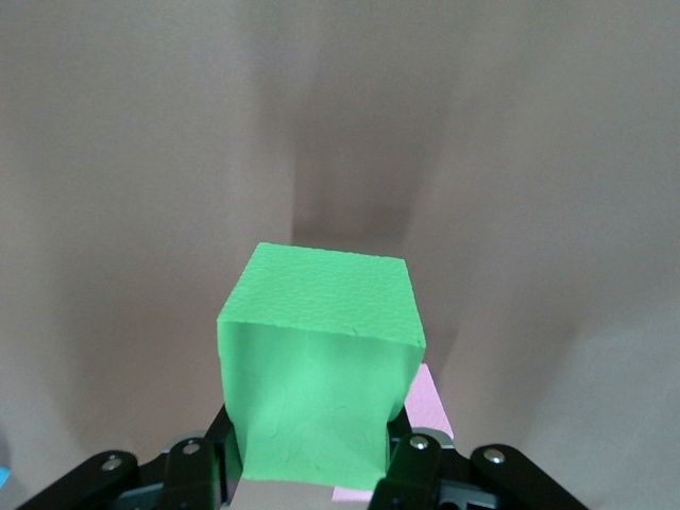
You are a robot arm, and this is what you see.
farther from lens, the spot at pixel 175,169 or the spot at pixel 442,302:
The spot at pixel 442,302
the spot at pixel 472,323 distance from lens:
265 millimeters
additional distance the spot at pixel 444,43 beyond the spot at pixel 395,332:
67 millimeters
